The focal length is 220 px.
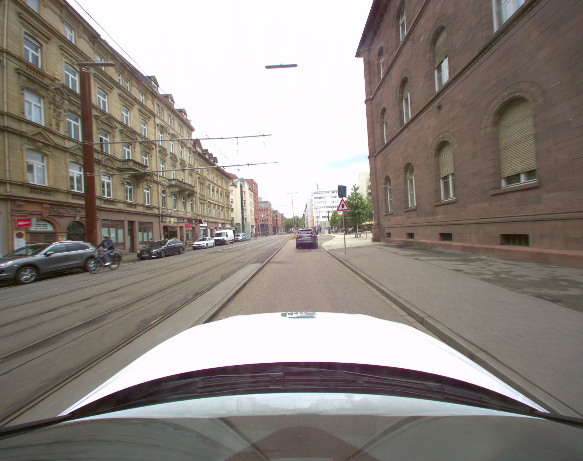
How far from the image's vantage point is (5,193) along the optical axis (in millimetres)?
12416

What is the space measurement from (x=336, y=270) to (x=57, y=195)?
63.9 feet

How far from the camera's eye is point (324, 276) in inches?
285

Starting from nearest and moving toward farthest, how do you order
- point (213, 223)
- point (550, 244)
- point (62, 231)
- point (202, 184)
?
point (550, 244)
point (62, 231)
point (202, 184)
point (213, 223)

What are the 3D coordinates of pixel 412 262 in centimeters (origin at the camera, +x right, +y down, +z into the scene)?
(401, 113, 746)

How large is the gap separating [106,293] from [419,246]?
13472 millimetres

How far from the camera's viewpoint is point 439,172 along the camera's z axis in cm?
1079

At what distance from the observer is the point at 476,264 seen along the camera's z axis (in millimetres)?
6408

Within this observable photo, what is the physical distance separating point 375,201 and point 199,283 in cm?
1562

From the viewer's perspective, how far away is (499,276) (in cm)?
495

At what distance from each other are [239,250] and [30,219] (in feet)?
41.6

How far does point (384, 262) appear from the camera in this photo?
321 inches

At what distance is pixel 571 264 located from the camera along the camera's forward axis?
535 cm

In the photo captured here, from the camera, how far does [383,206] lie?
17.3 meters

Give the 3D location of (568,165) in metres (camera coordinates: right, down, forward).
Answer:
(6.82, -1.56, 5.46)

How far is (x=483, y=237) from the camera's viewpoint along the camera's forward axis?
26.0 ft

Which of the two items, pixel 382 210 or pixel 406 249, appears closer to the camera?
pixel 406 249

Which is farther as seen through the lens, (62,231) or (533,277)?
(62,231)

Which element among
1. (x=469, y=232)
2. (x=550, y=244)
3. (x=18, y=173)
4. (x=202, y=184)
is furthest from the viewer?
(x=202, y=184)

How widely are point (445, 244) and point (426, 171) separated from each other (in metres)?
3.95

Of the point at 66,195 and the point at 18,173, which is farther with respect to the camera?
the point at 66,195

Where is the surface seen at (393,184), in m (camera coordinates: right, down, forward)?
(6.87, -3.10, 15.33)

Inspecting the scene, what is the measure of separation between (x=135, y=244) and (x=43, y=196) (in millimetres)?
8749
